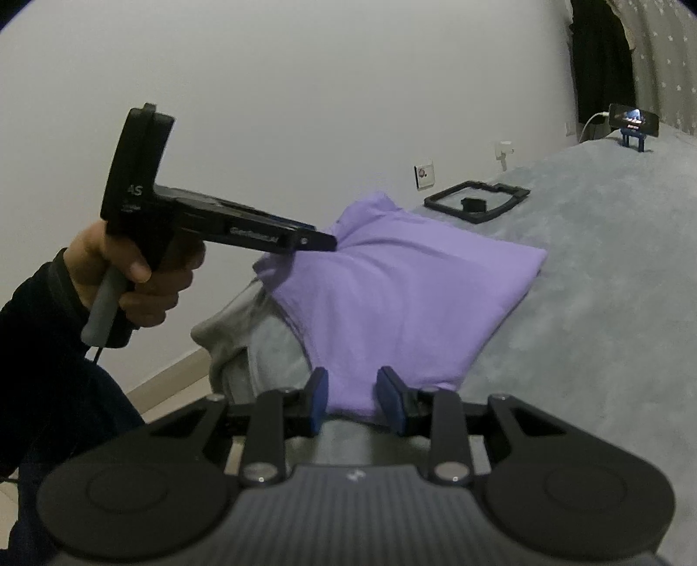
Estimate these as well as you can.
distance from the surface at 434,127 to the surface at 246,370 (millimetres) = 1136
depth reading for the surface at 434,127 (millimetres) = 1064
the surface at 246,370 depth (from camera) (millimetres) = 258
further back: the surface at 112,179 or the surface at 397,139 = surface at 397,139
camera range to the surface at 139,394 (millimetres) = 863
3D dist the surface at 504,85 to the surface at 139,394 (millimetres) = 1955
